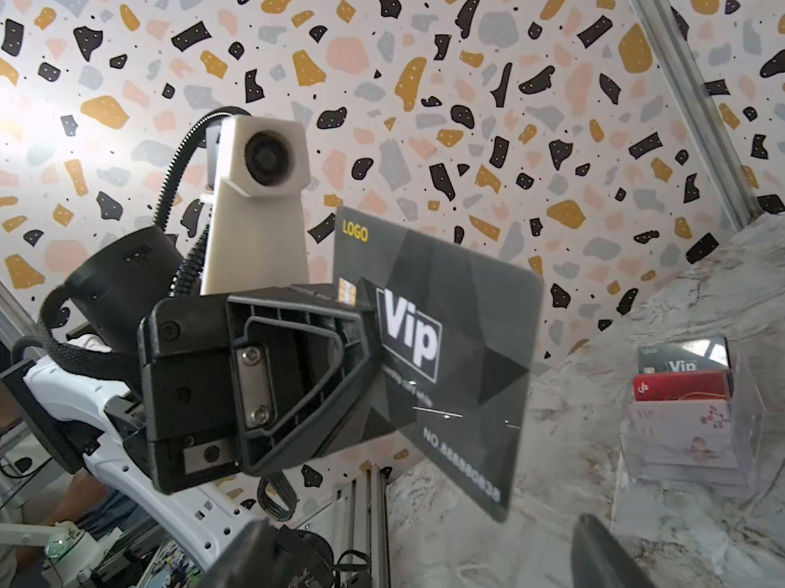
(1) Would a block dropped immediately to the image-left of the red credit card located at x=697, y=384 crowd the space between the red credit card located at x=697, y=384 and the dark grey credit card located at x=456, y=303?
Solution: Yes.
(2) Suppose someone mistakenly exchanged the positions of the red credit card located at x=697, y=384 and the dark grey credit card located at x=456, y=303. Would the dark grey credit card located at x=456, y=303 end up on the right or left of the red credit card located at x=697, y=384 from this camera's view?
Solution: Right.
